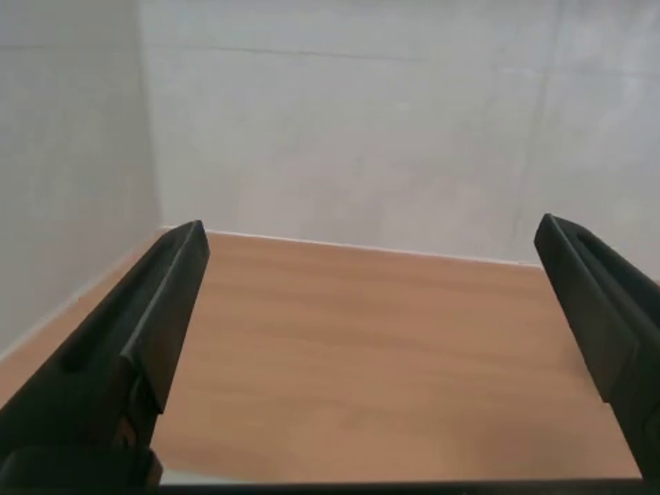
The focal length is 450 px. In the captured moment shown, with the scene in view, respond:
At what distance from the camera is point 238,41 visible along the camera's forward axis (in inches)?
34.78

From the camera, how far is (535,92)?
84.3 cm

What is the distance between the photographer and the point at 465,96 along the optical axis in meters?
0.864

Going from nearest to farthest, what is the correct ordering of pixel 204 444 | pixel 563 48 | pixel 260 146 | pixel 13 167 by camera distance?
pixel 204 444 → pixel 13 167 → pixel 563 48 → pixel 260 146

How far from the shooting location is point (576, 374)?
0.651 meters

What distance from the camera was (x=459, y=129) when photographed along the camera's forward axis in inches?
35.15

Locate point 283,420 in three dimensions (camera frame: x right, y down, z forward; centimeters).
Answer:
(-5.6, 21.3, 54.8)

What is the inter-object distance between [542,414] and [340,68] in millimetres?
696

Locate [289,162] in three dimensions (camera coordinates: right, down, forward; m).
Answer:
(-0.086, -0.183, 0.974)

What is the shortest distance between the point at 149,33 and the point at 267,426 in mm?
795

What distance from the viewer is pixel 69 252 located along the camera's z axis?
2.560 feet

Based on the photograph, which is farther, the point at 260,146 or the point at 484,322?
the point at 260,146

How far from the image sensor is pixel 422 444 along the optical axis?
20.58 inches

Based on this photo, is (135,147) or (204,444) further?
(135,147)

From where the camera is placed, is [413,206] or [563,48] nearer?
[563,48]

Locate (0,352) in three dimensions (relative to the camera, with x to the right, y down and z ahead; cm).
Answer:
(-47.9, 15.3, 65.1)

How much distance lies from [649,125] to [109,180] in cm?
104.7

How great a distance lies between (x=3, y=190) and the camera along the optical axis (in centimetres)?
63.2

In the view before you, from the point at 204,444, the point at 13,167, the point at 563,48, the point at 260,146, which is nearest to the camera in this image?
the point at 204,444

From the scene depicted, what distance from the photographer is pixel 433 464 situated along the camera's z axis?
0.500m

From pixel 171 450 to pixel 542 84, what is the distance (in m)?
0.861

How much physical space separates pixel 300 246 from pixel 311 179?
0.151m

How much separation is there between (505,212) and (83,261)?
0.845 metres
